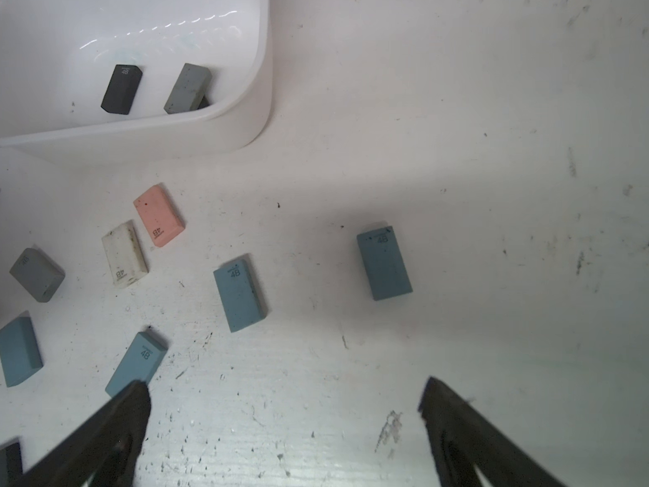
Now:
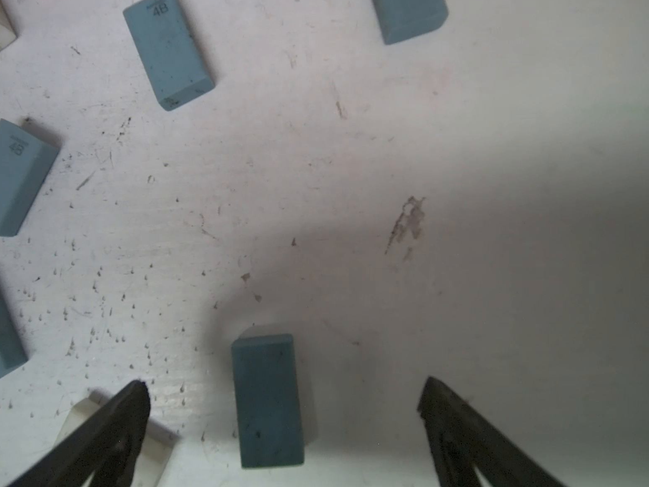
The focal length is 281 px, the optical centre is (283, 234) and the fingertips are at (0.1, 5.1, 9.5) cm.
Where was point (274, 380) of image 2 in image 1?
out of view
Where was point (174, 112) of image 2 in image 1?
[239, 332]
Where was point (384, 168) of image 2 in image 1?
[374, 387]
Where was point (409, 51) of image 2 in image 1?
[390, 306]
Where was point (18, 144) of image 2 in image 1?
[146, 352]
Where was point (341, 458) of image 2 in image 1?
out of view
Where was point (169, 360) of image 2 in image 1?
out of view
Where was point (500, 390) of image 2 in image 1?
out of view
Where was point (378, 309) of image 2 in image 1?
out of view
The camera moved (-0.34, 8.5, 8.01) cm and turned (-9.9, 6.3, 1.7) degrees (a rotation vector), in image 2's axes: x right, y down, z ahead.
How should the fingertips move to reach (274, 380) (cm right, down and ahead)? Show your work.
Same point in image 1: out of view, so can't triangulate
Depth by eye ≈ 10.9 cm
Right of the camera ≈ -0.4 cm
Down from the camera ≈ 5.3 cm
From the fingertips = (right, down, depth) - fingertips = (-0.4, 5.3, 10.9) - (0.1, 5.1, 9.5) = (-0.5, 0.2, 1.4) cm
If I closed now, would that point be between the fingertips? maybe
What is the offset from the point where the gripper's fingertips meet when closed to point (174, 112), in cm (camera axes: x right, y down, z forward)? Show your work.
Same point in image 1: (239, 332)
Lens distortion: small, but non-square pixels can throw off triangulation
Depth by eye ≈ 13.0 cm
Right of the camera ≈ -5.0 cm
Down from the camera ≈ -5.3 cm
From the fingertips = (right, down, depth) - fingertips = (-5.0, -5.3, 13.0) - (0.1, 5.1, 9.5) = (-5.1, -10.4, 3.5) cm
If I closed now, would that point be between the fingertips? no
